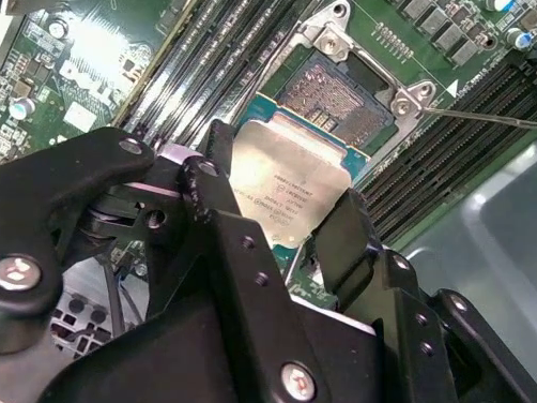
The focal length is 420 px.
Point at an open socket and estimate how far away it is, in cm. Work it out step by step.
Location: (336, 94)
Endpoints: (293, 72), (382, 144)
Size in the image = sqrt((382 - 293)^2 + (144 - 72)^2) = 114 px
Physical size: about 5.9 cm
Distance from the camera = focal length * physical size / size in the image = 420 * 5.9 / 114 = 21.7 cm
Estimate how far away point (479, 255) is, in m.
0.21
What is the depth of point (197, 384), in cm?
6.2
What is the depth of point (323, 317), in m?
0.09
